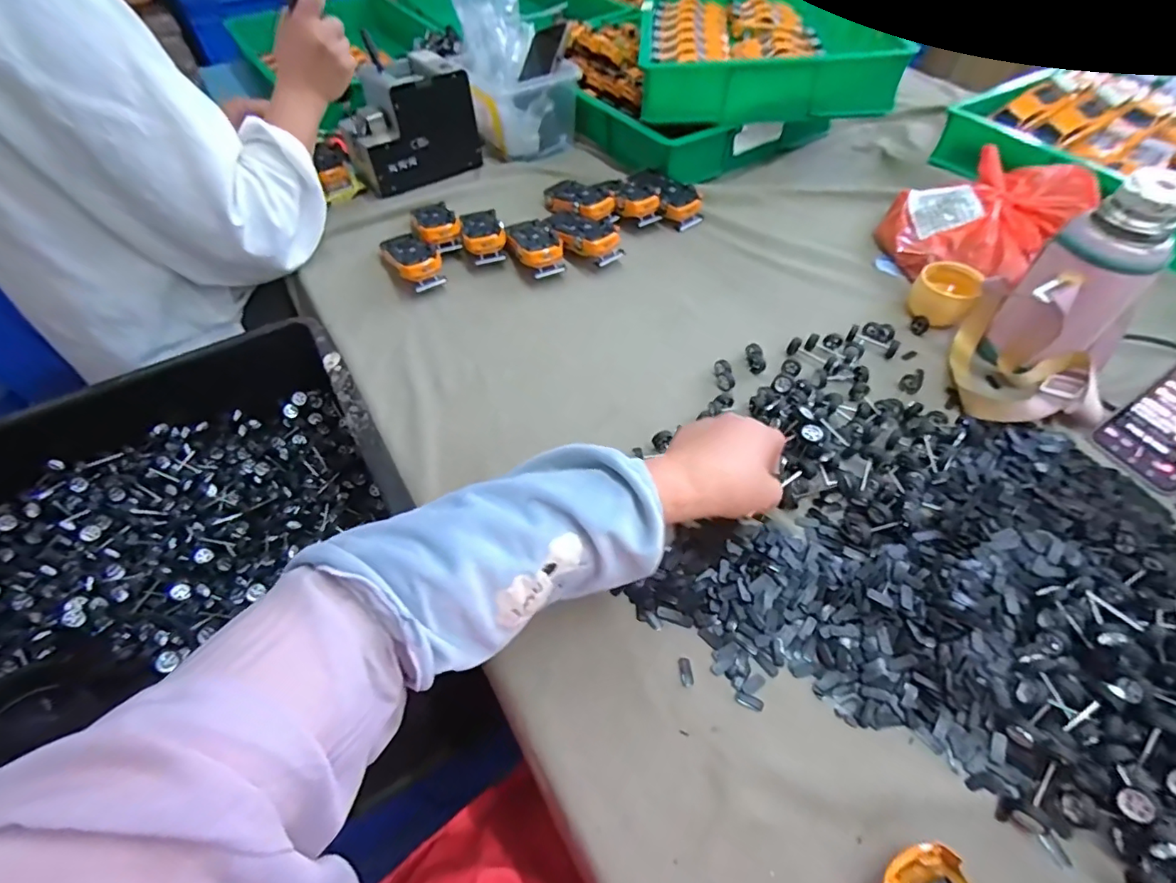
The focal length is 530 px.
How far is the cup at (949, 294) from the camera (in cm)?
59.6
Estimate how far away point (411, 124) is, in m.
0.77
